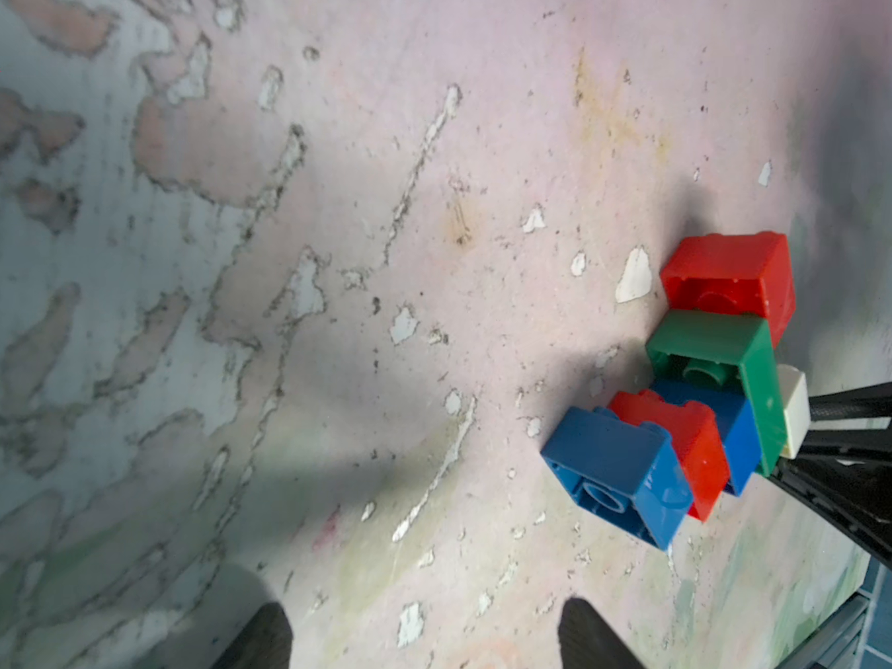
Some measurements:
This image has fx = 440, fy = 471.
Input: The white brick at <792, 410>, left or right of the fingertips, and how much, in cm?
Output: Right by 13.6 cm.
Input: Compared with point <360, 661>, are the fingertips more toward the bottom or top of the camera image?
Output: Top.
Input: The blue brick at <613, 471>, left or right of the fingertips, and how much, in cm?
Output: Right by 5.3 cm.
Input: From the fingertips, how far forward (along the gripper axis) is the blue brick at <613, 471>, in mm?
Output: 35 mm.
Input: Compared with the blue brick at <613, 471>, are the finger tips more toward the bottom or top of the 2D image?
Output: Bottom.
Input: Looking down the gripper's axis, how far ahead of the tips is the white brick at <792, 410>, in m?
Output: 0.075 m.
